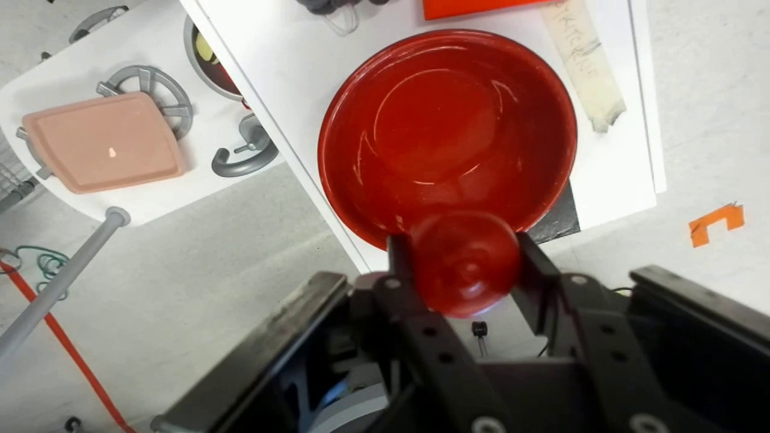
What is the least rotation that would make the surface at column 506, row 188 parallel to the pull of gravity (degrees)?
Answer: 35
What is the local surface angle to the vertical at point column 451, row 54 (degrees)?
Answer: 30
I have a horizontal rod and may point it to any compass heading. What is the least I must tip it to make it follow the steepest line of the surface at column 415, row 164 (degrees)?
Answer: 7
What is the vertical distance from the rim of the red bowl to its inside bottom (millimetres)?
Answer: 51
